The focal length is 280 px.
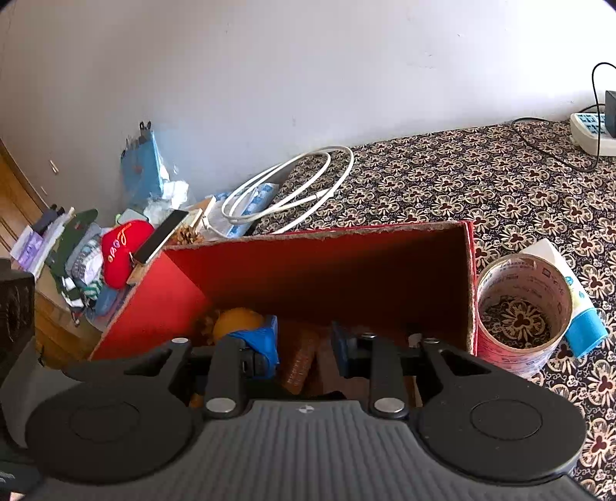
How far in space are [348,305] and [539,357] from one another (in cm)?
16.0

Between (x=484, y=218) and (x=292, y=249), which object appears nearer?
(x=292, y=249)

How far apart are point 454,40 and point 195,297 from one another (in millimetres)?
547

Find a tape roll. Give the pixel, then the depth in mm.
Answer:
[523,312], 196 mm

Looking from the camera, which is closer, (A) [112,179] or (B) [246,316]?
(B) [246,316]

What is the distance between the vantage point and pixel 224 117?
596 millimetres

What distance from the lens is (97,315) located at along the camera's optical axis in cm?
57.2

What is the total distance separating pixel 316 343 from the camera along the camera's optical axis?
0.265 metres

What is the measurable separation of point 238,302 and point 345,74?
430 millimetres

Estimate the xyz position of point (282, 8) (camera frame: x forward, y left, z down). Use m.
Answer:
(0.376, 0.047, -0.436)

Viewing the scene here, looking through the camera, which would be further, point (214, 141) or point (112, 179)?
point (112, 179)

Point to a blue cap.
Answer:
[586,333]

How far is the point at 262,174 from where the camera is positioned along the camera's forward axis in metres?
0.666

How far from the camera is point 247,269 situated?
251mm

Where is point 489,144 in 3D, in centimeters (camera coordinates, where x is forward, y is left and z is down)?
(37.3, -29.1, -17.3)

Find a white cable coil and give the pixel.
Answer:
(292, 185)

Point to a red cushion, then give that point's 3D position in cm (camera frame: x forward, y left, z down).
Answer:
[123, 251], at (58.9, 44.4, -0.3)

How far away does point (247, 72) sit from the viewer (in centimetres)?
49.8

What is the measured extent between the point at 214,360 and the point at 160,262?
0.244 m

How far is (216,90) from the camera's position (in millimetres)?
547

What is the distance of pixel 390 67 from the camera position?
0.411 metres
